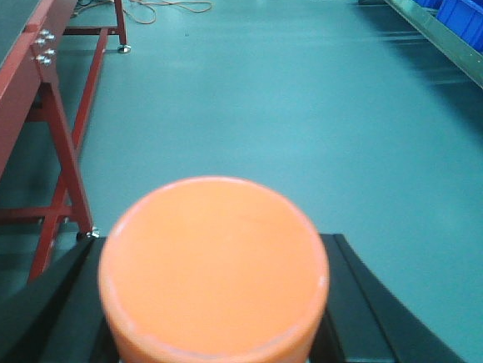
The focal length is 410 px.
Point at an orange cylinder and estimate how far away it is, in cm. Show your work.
Position in the image: (213, 273)
Opposite edges: (99, 269), (327, 269)
Span in the image = 327 − 99 = 228 px
Physical span ≈ 4.8 cm
Distance from the camera = focal length × physical span ÷ span in the image = 410 × 4.8 ÷ 228 = 8.6 cm
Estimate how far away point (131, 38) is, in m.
2.44
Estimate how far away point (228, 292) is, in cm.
8.3
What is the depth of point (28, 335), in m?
0.08
